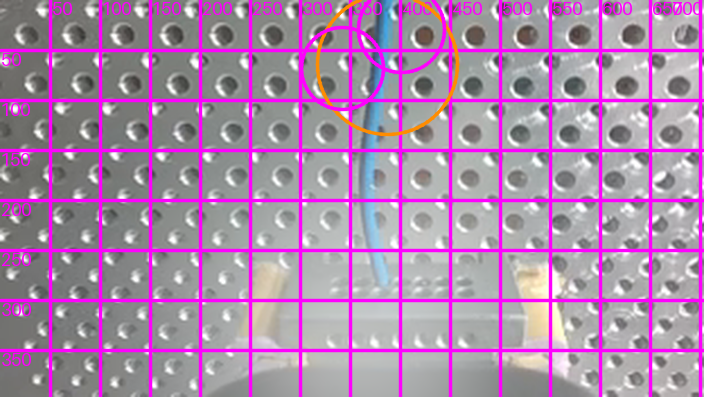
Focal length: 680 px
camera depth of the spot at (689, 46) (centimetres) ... 25.5
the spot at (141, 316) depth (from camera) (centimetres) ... 33.2
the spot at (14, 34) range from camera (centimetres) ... 28.4
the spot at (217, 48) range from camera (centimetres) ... 27.6
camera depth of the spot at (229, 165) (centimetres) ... 29.6
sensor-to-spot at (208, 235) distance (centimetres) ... 31.0
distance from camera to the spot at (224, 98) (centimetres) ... 28.4
